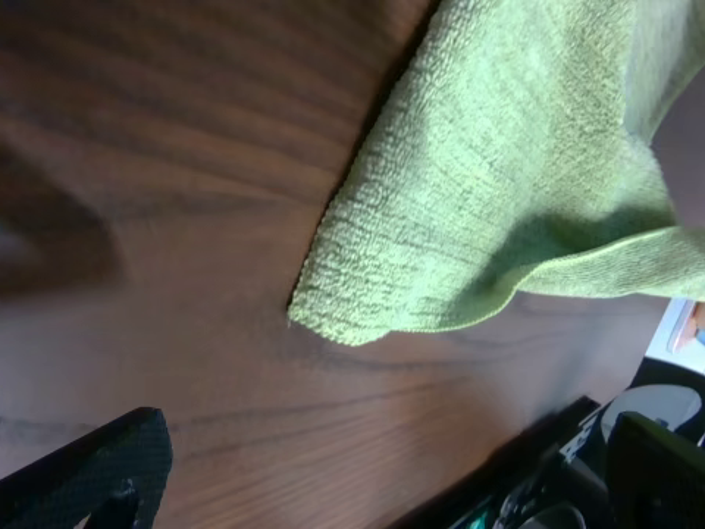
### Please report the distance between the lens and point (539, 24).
It's about 7.5 in away.

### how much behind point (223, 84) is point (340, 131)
Point (340, 131) is 1.2 in farther back.

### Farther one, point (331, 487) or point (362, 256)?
Looks like point (331, 487).

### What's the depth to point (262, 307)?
6.1 in, roughly.

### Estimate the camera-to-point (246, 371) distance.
Somewhere near 6.4 in.

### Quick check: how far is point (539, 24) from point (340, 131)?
Estimated: 4.2 in.

